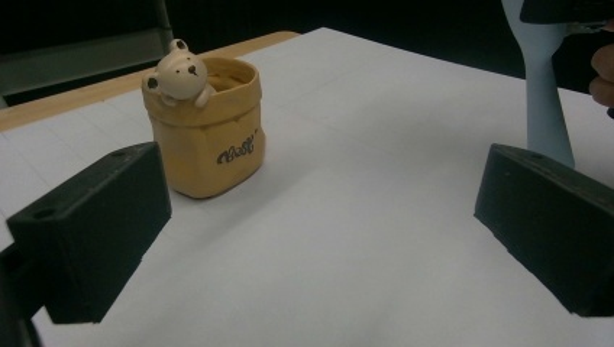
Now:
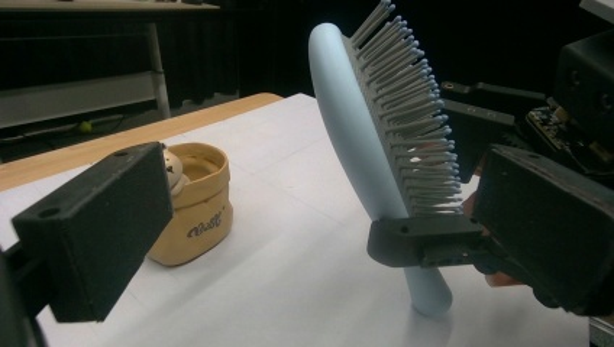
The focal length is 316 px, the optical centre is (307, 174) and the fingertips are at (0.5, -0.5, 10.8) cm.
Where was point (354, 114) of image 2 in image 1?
out of view
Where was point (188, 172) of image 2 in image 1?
[214, 85]
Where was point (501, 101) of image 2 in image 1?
out of view
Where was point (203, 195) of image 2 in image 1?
[233, 111]
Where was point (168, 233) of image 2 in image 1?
[195, 158]
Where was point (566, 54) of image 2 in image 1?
out of view
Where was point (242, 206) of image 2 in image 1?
[274, 138]
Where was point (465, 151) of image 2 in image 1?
out of view
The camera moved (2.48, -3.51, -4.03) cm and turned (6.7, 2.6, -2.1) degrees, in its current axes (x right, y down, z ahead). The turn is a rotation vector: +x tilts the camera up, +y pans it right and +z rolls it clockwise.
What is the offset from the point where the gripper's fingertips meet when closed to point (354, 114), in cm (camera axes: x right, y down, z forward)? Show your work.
Match in image 1: out of view, so can't triangulate
Depth by eye ≈ 10.5 cm
Right of the camera = (x - centre x) × depth / focal length = (354 - 307) × 10.5 / 316 = 1.6 cm
Down from the camera = (y - centre y) × depth / focal length = (114 - 174) × 10.5 / 316 = -2.0 cm
Offset = (right, down, depth) - fingertips = (1.6, -2.0, 10.5) - (0.5, -0.5, 10.8) = (1.1, -1.5, -0.3) cm
Between the fingers? maybe
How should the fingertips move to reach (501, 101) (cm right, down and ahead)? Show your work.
Match in image 1: out of view, so can't triangulate
Depth by eye ≈ 17.1 cm
Right of the camera = (x - centre x) × depth / focal length = (501 - 307) × 17.1 / 316 = 10.5 cm
Down from the camera = (y - centre y) × depth / focal length = (101 - 174) × 17.1 / 316 = -4.0 cm
Offset = (right, down, depth) - fingertips = (10.5, -4.0, 17.1) - (0.5, -0.5, 10.8) = (10.0, -3.5, 6.3) cm
Between the fingers? no
